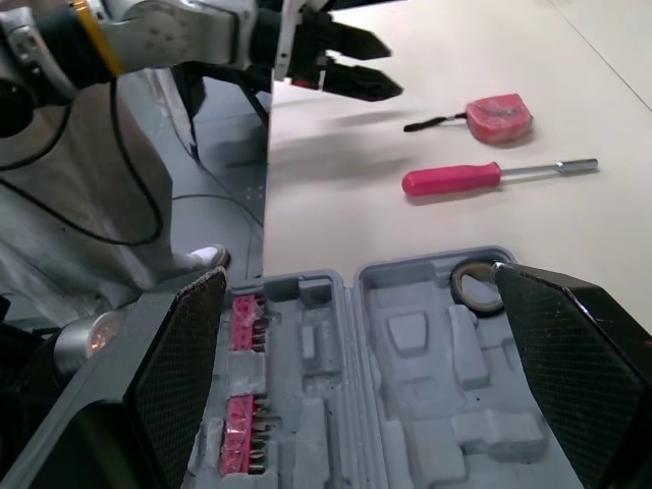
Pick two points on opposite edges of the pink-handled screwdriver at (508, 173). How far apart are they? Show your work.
Physical size ≈ 17.5 cm
Edges: (402, 185), (597, 163)
Apparent size = √((597 − 402)² + (185 − 163)²) = 196 px
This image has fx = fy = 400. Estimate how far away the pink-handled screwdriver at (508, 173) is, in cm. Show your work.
Depth = focal length × physical size / apparent size = 400 × 17.5 / 196 = 35.7 cm
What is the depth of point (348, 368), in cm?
26.0
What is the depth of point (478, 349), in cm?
26.1
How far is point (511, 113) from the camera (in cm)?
39.4
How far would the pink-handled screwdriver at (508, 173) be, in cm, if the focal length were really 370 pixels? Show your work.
Depth = focal length × physical size / apparent size = 370 × 17.5 / 196 = 33.0 cm
